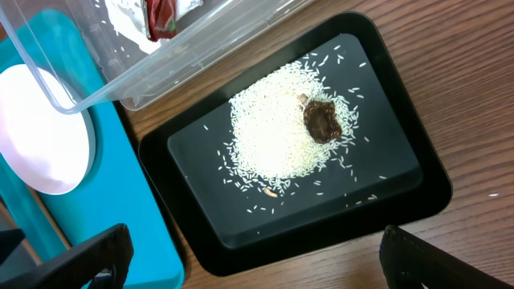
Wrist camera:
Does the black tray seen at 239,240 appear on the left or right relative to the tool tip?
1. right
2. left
2.
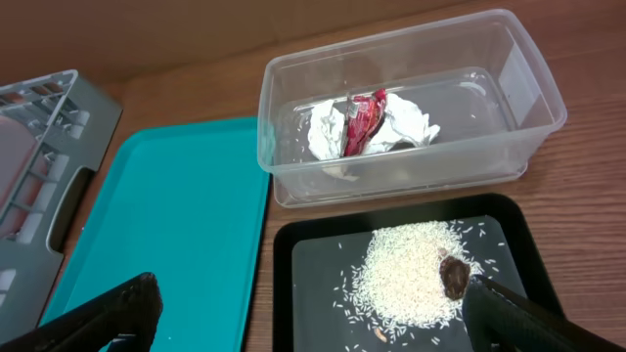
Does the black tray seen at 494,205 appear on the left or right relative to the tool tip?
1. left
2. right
2.
